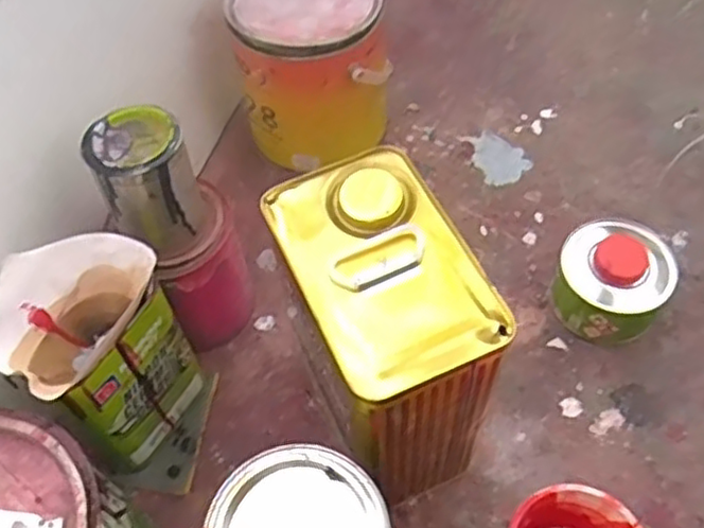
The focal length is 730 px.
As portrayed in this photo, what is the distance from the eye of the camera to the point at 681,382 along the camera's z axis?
2.189 feet

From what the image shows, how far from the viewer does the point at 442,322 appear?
0.429m

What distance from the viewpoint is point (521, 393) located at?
66.7cm

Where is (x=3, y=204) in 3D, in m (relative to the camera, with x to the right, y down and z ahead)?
(-0.258, -0.044, 0.537)

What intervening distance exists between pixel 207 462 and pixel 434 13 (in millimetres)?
648

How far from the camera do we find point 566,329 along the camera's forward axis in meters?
0.697

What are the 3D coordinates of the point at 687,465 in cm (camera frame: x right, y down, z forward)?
(28.5, 17.2, 62.1)

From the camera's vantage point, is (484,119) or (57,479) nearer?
(57,479)

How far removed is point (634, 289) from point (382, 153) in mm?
295

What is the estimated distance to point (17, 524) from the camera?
0.435m

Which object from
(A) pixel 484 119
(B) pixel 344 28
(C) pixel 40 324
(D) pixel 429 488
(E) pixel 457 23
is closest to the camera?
(C) pixel 40 324

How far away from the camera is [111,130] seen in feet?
1.862

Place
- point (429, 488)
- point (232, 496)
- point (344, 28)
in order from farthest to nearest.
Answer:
point (344, 28) > point (429, 488) > point (232, 496)

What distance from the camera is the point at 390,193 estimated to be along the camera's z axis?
0.485 metres

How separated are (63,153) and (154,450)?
10.37 inches

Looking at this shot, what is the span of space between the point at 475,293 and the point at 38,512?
0.299 metres

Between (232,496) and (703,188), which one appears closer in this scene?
(232,496)

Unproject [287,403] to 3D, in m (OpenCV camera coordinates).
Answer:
(-0.059, 0.129, 0.672)

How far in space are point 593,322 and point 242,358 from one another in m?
0.330

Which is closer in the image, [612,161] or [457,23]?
[612,161]

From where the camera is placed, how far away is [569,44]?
0.903 meters

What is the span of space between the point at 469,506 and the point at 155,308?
30.7 centimetres

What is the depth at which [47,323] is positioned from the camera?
528 millimetres
